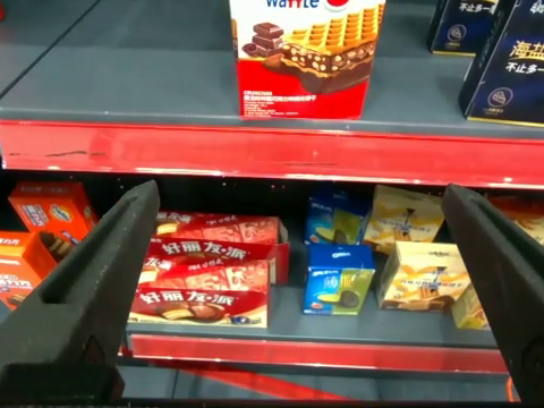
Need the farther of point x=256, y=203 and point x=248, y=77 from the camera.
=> point x=256, y=203
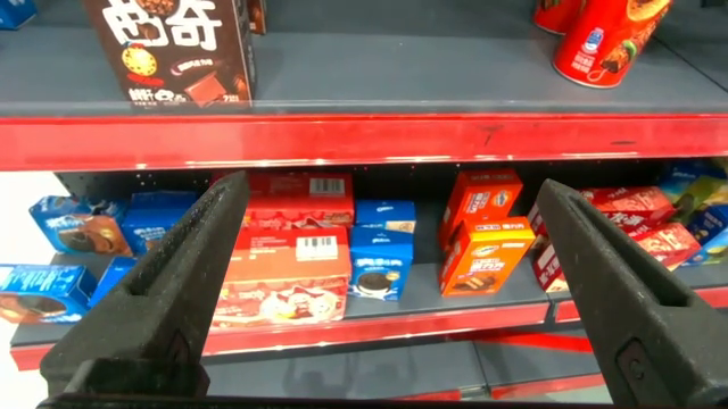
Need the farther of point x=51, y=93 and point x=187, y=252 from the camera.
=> point x=51, y=93
